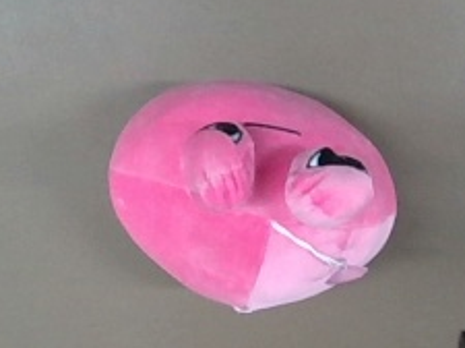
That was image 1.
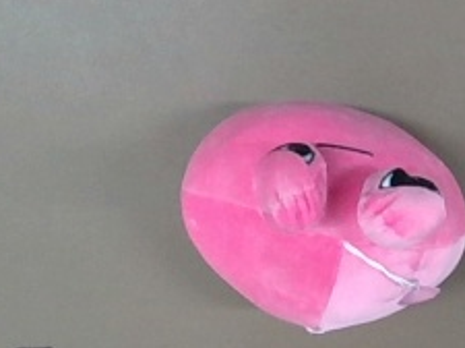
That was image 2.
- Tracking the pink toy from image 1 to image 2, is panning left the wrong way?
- yes
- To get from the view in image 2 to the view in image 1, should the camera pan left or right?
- right
